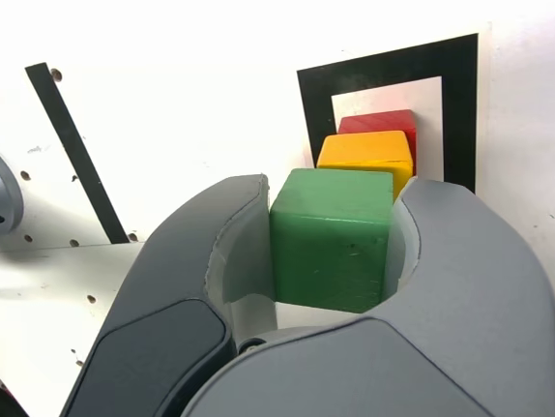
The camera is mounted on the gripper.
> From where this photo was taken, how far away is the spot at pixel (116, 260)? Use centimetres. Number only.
33.5
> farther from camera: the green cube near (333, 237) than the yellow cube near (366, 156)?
no
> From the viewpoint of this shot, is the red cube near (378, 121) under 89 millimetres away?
no
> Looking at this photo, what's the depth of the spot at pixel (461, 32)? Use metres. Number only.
0.201
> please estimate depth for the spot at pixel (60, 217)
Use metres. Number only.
0.324
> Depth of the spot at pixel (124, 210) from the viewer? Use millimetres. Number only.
306
